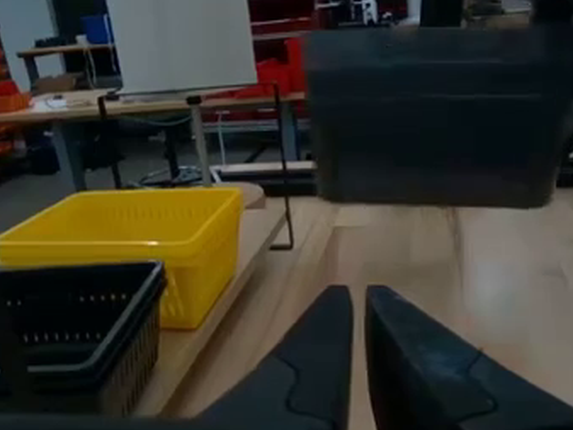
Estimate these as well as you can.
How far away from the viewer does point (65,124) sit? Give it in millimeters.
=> The camera is 2829 mm from point (65,124).
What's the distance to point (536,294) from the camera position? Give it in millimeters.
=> The depth is 460 mm.
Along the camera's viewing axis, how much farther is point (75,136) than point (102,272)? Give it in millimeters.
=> The gap is 2615 mm.
